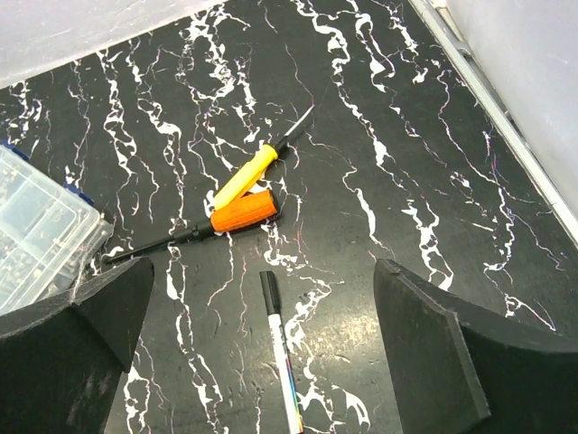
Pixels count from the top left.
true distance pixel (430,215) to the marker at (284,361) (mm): 182
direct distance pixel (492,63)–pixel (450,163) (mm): 131
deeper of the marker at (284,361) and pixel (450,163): pixel (450,163)
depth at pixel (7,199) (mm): 393
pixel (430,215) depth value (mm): 357
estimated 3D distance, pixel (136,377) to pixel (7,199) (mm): 229
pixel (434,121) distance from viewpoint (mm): 396
